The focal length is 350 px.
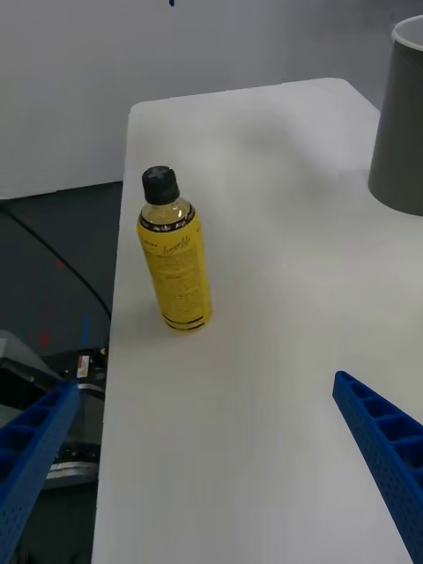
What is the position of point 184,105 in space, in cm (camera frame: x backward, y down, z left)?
(-91.7, -47.8, 6.3)

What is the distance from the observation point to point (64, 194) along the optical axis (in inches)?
78.78

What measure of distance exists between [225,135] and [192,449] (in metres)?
0.68

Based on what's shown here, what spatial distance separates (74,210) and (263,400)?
5.909ft

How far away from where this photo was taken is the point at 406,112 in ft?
1.51

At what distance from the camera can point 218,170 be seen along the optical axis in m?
0.69

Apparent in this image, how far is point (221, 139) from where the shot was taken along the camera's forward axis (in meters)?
0.77

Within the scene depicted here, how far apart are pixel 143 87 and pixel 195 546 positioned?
1830 mm

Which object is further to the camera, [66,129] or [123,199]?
[66,129]

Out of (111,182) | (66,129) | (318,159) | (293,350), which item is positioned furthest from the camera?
(111,182)

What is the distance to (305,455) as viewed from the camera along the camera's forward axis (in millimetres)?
329

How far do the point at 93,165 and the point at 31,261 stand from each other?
63.9 cm

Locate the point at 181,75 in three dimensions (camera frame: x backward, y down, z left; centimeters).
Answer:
(-164.8, -100.5, 12.6)

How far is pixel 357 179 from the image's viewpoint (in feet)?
2.07

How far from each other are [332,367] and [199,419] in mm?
159

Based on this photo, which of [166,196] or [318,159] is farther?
[318,159]

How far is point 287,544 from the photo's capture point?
284 millimetres

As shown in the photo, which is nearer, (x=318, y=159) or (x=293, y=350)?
(x=293, y=350)

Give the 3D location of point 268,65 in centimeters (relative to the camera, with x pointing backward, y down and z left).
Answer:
(-167.7, -107.2, -29.4)

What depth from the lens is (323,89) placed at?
0.92 m

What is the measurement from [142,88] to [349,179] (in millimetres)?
1401

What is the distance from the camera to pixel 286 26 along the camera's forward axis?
1571 mm

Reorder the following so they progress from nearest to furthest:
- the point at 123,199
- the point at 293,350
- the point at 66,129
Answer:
1. the point at 293,350
2. the point at 123,199
3. the point at 66,129
